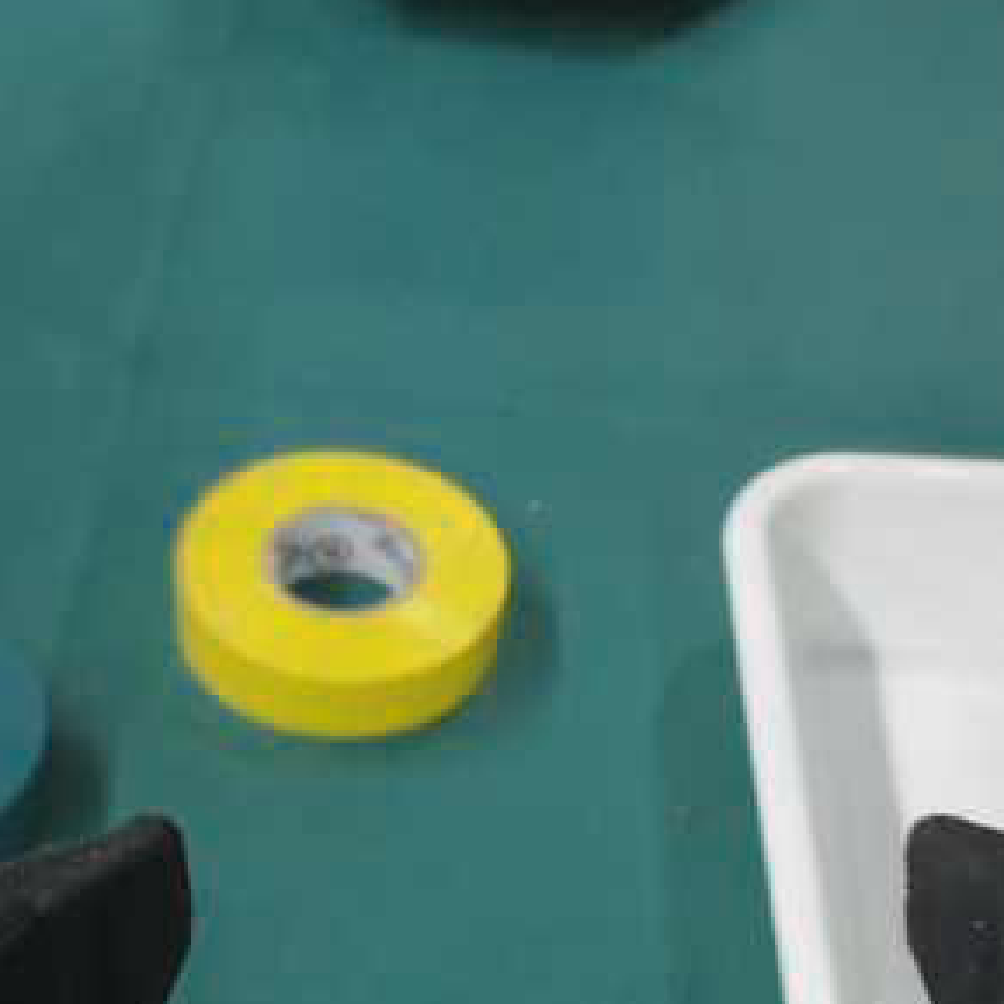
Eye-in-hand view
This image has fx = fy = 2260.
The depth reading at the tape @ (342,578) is 512 millimetres.
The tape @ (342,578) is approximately 71 millimetres in width.
